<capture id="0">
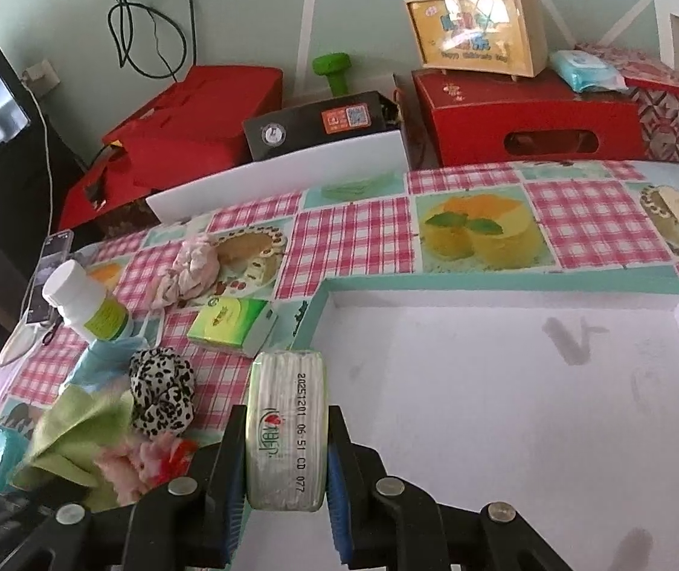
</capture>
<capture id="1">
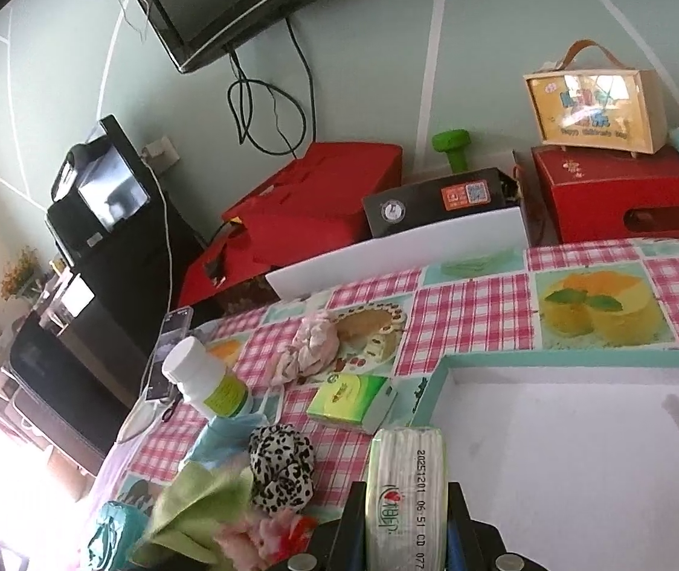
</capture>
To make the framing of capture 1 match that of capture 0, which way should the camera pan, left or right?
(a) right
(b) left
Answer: a
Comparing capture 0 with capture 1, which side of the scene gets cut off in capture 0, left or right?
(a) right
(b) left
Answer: b
